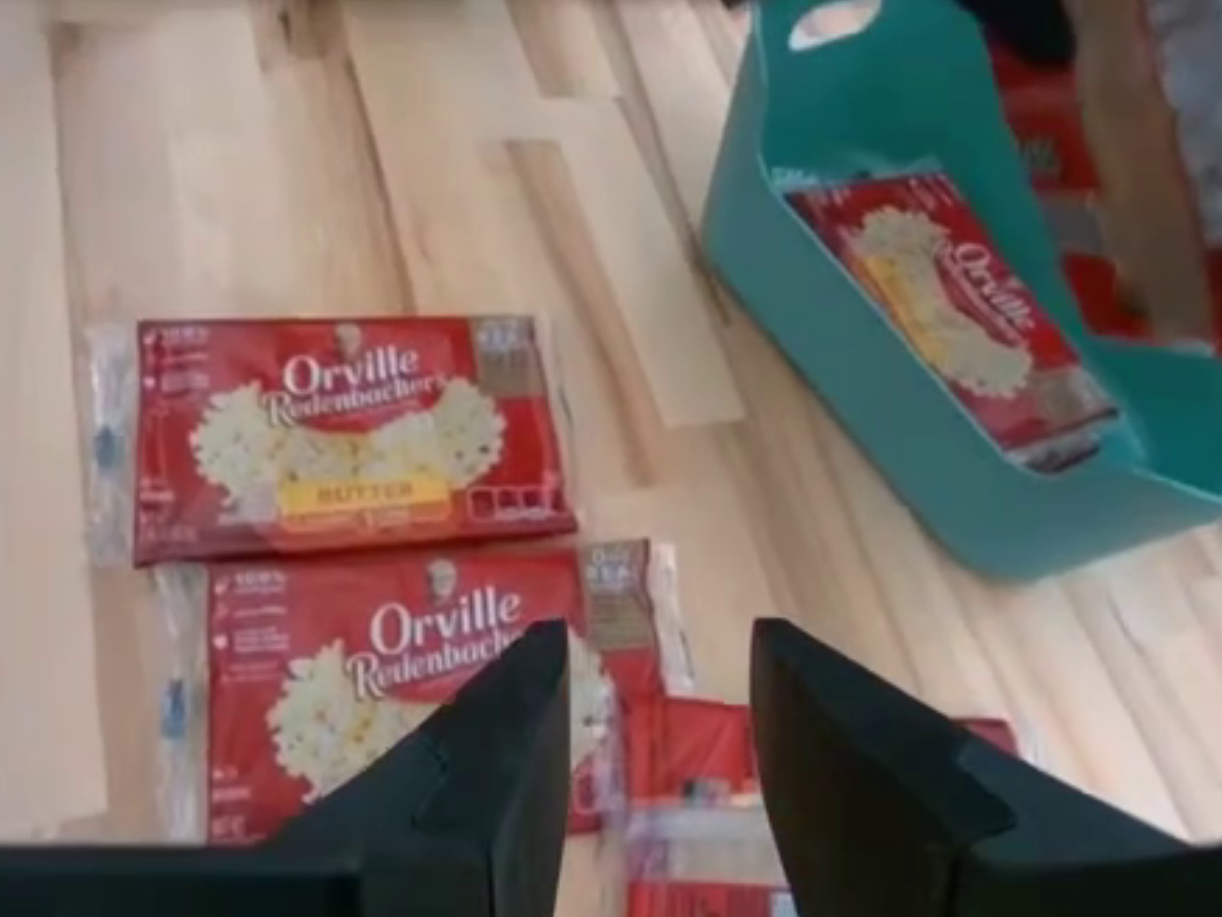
Input: Now find how far the basket at [879, 99] is from the popcorn bag at [899, 225]. (in m) Roughly is fine.
Output: 0.08
Input: How long does the packet at [314, 434] measure from end to end in m? Roughly is fine.
Output: 0.18
Input: Which one is less deep in the scene, the popcorn bag at [899, 225] or the packet at [314, 434]?
Output: packet
Input: How far from the camera would you say the basket is in m? Roughly is fine.
Output: 0.46
